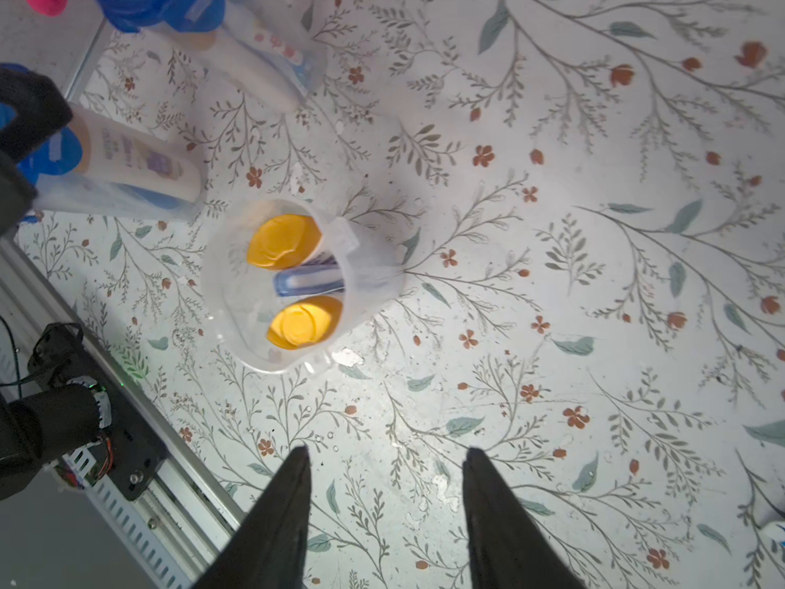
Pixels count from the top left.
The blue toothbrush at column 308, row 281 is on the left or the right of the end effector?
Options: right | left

left

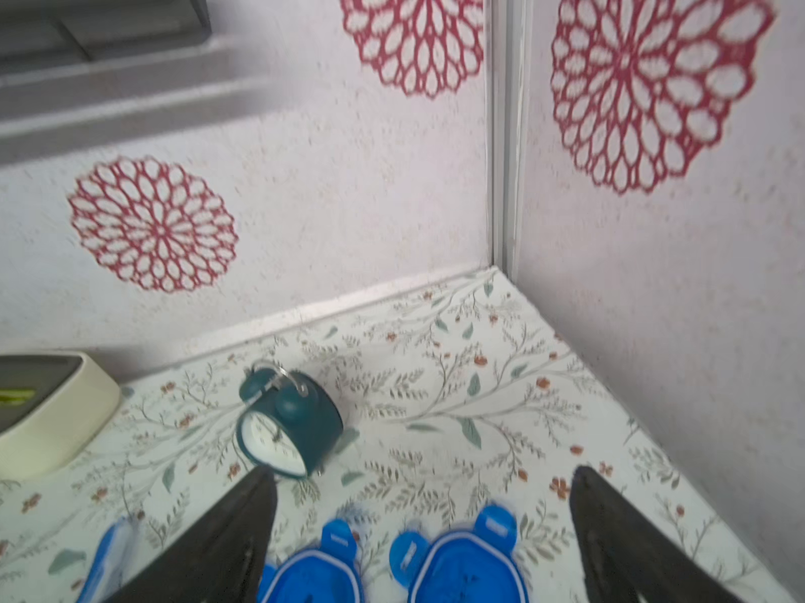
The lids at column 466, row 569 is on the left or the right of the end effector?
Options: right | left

right

